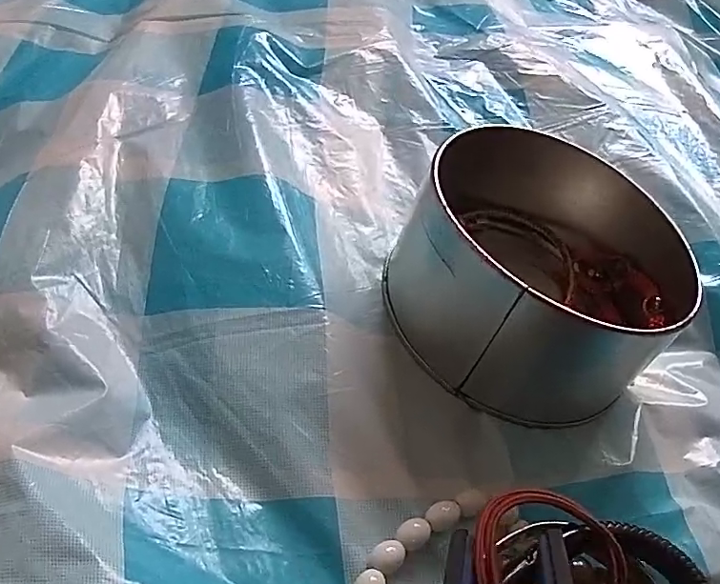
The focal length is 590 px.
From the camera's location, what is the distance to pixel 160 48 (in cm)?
25.3

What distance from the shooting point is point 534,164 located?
0.216 meters

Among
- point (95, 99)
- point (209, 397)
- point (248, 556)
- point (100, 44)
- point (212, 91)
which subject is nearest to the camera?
point (248, 556)

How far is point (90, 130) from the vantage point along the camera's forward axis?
0.670 feet

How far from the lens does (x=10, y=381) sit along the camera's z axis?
141 millimetres

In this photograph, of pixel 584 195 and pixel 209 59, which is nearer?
pixel 584 195

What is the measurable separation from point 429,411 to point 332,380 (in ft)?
0.102

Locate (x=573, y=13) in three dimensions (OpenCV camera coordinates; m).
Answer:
(0.157, -0.235, 0.422)

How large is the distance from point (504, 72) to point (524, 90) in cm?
1.7

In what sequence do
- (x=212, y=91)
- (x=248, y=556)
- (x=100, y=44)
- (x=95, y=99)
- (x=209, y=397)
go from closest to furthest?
(x=248, y=556) → (x=209, y=397) → (x=95, y=99) → (x=212, y=91) → (x=100, y=44)

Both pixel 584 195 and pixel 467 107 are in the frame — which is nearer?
pixel 584 195

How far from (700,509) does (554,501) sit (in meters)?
0.068

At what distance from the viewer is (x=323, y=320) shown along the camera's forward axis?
0.179m

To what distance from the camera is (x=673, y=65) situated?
0.353 m

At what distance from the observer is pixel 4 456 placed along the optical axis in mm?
123

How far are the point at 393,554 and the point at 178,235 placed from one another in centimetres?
11.9

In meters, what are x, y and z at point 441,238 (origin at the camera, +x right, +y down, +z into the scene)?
(0.022, -0.015, 0.162)

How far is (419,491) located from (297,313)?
0.209ft

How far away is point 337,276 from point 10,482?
0.118 meters

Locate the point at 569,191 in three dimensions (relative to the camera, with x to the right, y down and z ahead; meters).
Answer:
(0.080, -0.041, 0.219)

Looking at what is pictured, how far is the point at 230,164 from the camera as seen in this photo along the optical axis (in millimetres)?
211

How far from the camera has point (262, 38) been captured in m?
0.266

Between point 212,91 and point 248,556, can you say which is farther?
point 212,91
